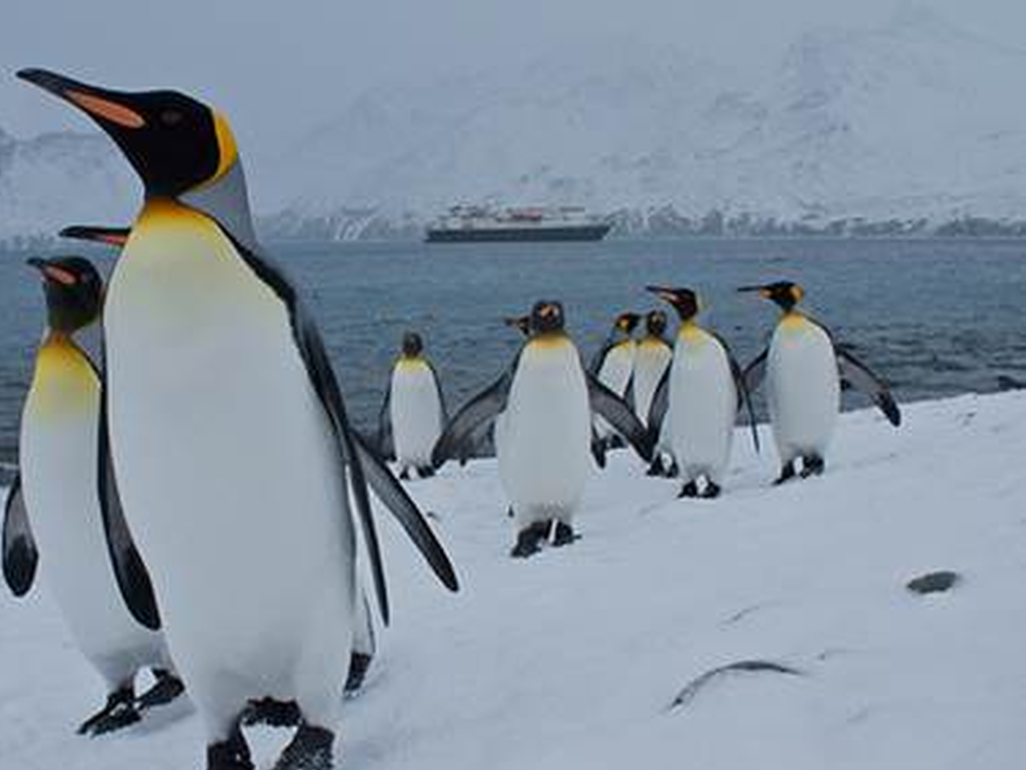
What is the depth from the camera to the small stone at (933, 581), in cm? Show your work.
Edges: (905, 585), (961, 578)
True span across the view ~ 14.5 cm
Apparent span = sqrt((961 - 905)**2 + (585 - 578)**2) = 56 px
Focal length ~ 1260 px
Distance from the camera = focal length * true span / apparent span = 1260 * 14.5 / 56 = 326.2 cm
